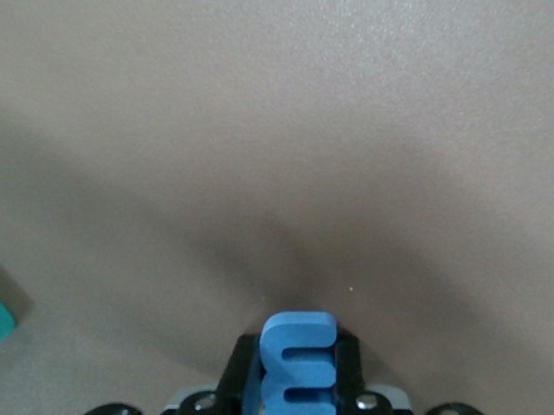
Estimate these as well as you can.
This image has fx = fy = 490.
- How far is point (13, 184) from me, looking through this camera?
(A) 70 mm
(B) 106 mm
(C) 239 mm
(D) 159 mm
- D
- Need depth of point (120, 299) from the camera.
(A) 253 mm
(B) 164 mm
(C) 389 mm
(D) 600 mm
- B
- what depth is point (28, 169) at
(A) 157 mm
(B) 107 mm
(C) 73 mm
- A
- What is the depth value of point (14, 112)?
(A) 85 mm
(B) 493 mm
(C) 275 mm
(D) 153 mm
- D
